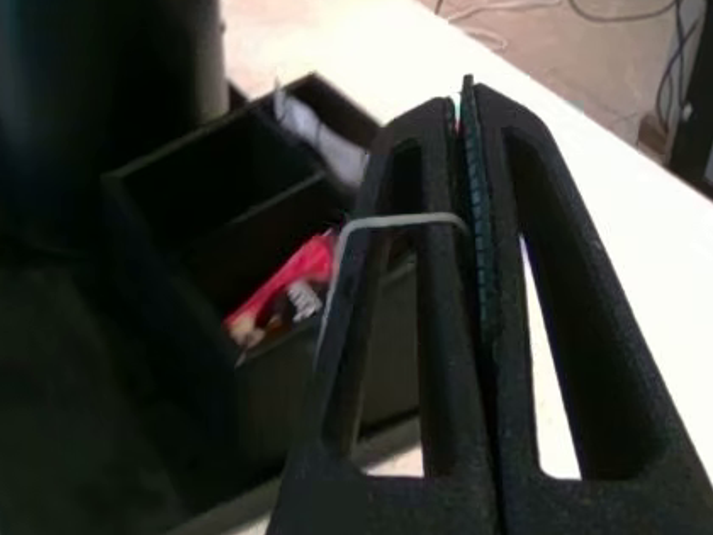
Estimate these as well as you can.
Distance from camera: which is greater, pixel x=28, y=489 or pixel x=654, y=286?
Pixel x=654, y=286
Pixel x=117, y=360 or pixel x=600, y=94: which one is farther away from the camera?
Pixel x=600, y=94
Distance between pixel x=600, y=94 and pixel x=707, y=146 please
About 778 mm
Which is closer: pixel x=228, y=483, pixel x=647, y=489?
Pixel x=647, y=489
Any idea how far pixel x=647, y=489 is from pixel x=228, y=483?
About 400 mm
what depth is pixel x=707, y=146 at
About 1559 mm
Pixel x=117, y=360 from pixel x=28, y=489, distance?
About 80 mm
